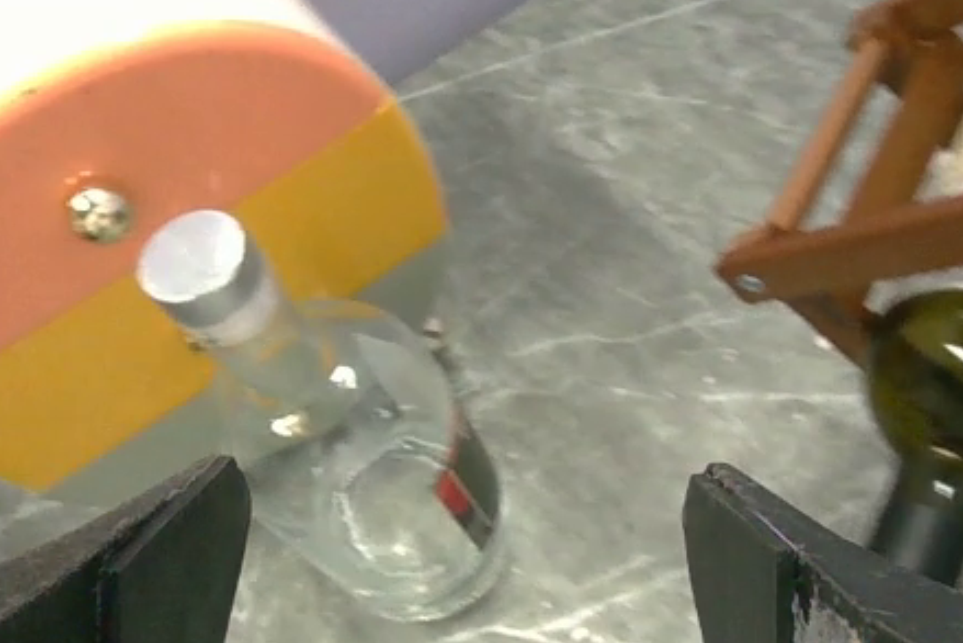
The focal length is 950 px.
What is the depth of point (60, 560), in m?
0.100
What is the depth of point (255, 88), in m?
0.336
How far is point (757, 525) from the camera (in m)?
0.110
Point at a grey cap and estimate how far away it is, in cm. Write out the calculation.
Position in the image: (202, 277)
Edge pixels: (161, 227), (260, 326)
Apparent size = sqrt((260 - 161)^2 + (326 - 227)^2) = 140 px
Real size ≈ 4.1 cm
Distance from the camera = focal length * real size / apparent size = 950 * 4.1 / 140 = 27.8 cm
